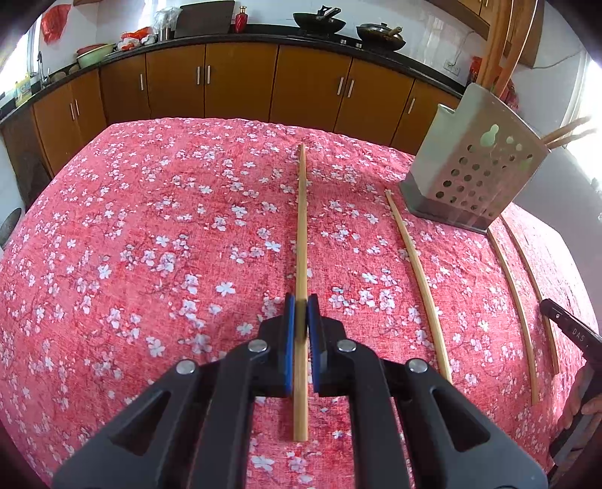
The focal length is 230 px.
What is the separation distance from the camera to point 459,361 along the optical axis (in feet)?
0.39

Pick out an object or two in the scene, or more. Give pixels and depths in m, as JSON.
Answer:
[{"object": "grey perforated utensil holder", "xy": [474, 169], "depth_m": 0.159}, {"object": "wooden chopstick", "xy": [301, 225], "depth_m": 0.168}]

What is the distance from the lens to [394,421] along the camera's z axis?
43 mm

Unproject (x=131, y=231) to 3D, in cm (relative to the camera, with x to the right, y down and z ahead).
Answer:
(-12.6, -1.1, 13.9)

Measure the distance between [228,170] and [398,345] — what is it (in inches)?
7.75

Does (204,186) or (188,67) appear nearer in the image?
(204,186)

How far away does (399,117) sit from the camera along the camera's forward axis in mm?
1130

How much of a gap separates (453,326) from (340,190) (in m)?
0.15

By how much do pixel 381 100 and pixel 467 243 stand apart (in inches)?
47.68

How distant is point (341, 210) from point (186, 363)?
6.41 inches

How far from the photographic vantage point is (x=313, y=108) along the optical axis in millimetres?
1118

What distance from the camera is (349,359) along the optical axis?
7.0cm

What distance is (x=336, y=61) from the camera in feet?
2.93

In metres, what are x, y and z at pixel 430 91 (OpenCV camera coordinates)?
(0.763, -0.902, 0.963)

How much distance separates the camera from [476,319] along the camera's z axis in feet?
0.47

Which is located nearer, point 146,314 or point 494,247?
point 146,314

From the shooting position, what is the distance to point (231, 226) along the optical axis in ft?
0.52

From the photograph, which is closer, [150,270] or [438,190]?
[150,270]
